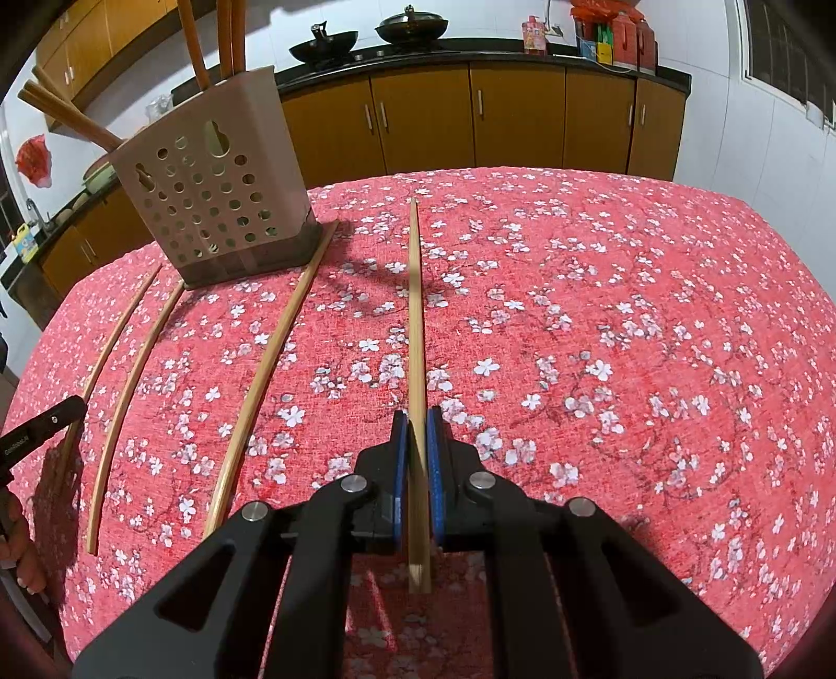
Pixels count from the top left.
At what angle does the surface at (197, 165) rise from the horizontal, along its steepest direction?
about 85 degrees
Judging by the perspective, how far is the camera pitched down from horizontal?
about 49 degrees
